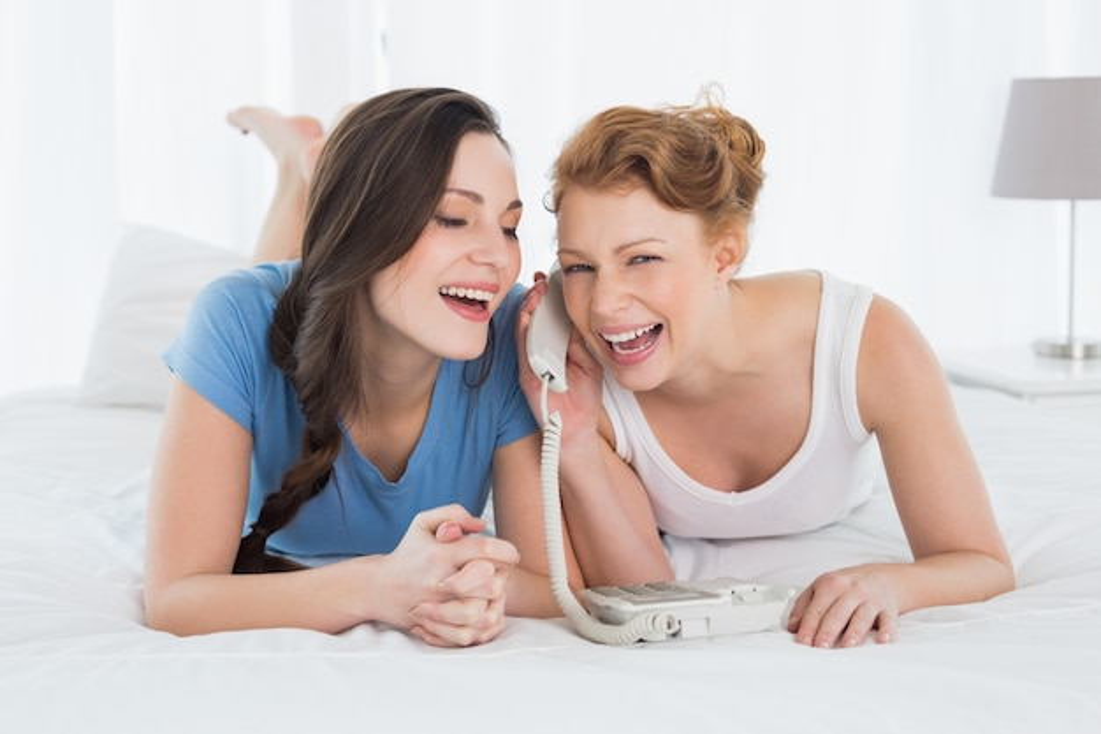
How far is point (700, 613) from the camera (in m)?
1.396
